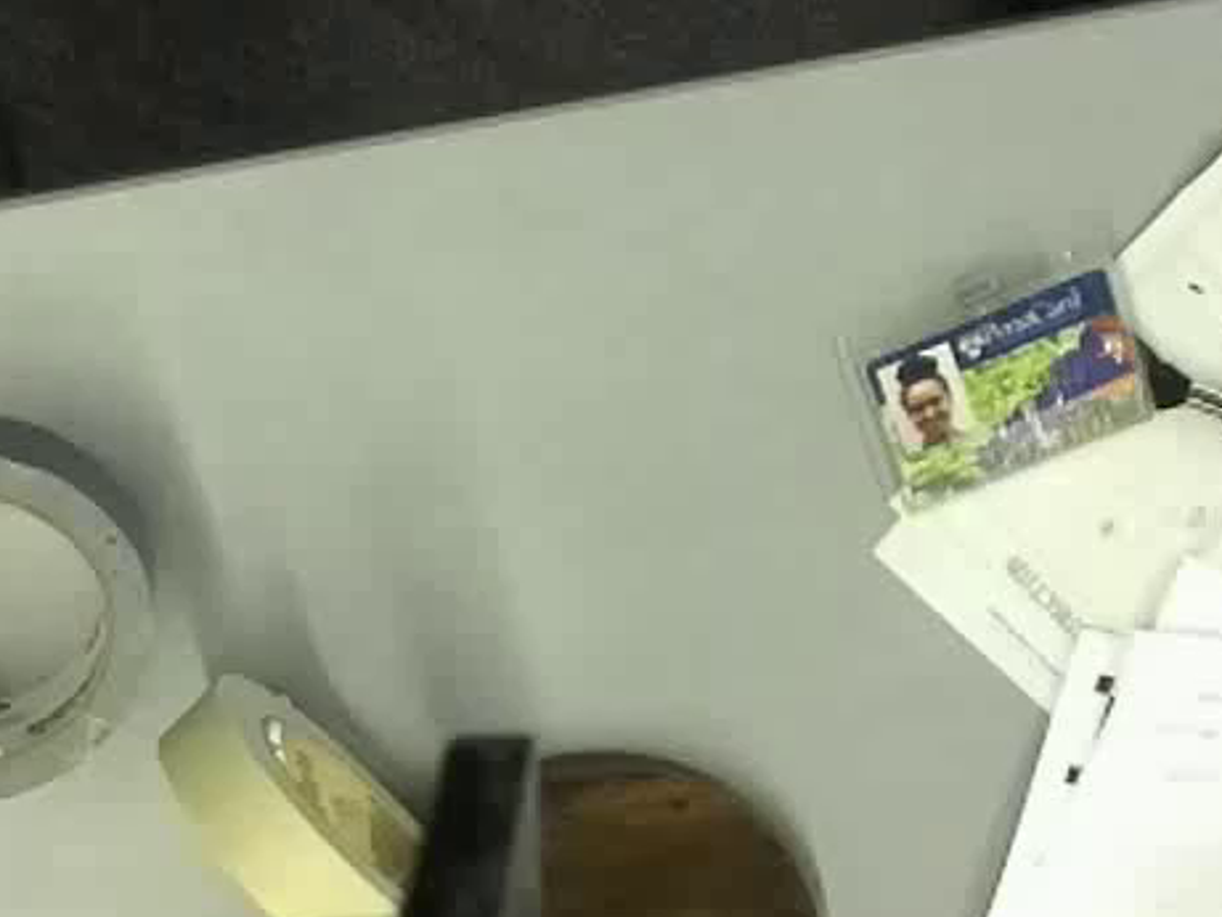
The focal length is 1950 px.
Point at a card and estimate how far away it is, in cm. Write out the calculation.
Location: (1016, 385)
Opposite edges: (884, 435), (1133, 338)
Apparent span = sqrt((1133 - 884)^2 + (435 - 338)^2) = 267 px
Real span ≈ 8.8 cm
Distance = focal length * real span / apparent span = 1950 * 8.8 / 267 = 64.3 cm
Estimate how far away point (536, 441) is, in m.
0.607
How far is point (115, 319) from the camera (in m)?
0.564
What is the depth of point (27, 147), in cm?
120.1
